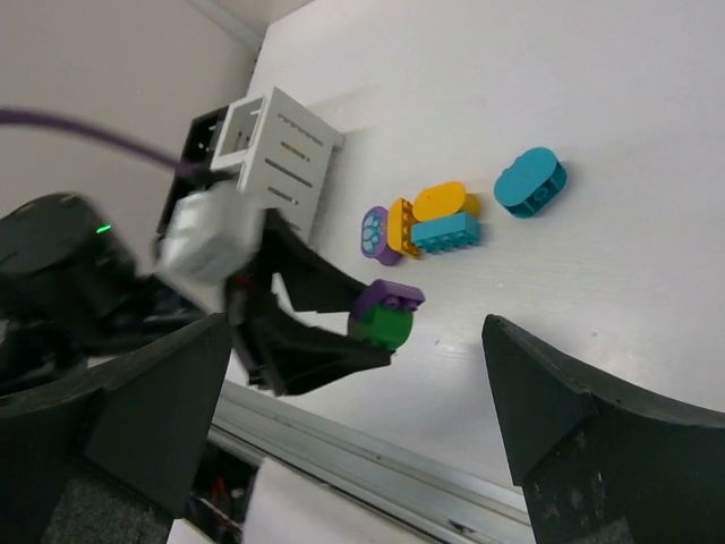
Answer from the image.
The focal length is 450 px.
(1) If depth is the z coordinate along the optical axis, pointing away from the lens, is the depth of the round purple lego at (374, 235) higher than that of the green lego at (383, 328)? Answer in JSON.
Solution: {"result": "yes"}
(2) Suppose we store range-from-camera for the green lego at (383, 328) and the round purple lego at (374, 235). Which gets the minimum of the two ranges, the round purple lego at (374, 235) or the green lego at (383, 328)? Answer in JSON.
Solution: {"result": "the green lego"}
